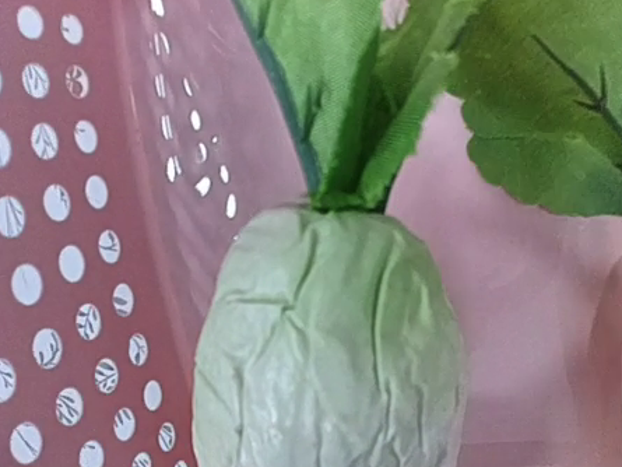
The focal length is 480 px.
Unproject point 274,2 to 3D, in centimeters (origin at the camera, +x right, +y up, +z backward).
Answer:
(-0.6, 3.6, -6.9)

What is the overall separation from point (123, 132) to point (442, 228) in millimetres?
94

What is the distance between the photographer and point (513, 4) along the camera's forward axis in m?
0.092

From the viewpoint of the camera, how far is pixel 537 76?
9.8 cm

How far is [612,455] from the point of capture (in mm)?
127

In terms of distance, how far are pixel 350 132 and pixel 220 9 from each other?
7.5 centimetres

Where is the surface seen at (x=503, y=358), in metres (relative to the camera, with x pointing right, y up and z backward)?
(0.056, -0.036, -0.128)

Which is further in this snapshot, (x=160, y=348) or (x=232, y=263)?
(x=160, y=348)

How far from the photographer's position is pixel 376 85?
0.073 m

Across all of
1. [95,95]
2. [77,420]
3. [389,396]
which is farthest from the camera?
[95,95]

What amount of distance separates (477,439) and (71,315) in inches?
4.86

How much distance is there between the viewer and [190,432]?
14.1 cm

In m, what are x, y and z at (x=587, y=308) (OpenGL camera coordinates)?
(0.079, -0.021, -0.120)

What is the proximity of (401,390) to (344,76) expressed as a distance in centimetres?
4.7

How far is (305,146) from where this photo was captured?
74mm

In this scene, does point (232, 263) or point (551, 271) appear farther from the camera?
point (551, 271)

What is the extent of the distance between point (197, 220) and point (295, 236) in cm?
7.2

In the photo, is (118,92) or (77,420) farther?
(118,92)

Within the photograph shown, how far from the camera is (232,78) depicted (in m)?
0.125

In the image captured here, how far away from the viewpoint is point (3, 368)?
0.262 feet

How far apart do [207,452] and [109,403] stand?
0.050 m

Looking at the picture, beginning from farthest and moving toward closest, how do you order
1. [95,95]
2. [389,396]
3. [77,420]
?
1. [95,95]
2. [77,420]
3. [389,396]

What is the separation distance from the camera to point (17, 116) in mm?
91
